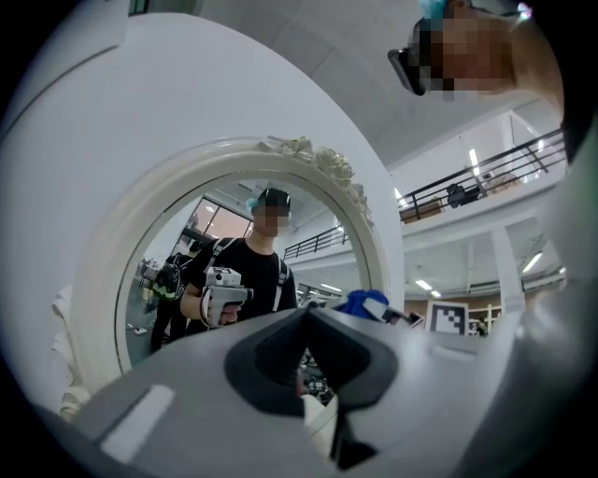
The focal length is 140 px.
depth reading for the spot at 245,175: 181mm.
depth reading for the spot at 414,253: 2229mm.
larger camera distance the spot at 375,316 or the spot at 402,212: The spot at 402,212.
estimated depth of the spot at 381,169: 667mm.
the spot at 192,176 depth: 126mm.
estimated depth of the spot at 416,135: 2359mm.
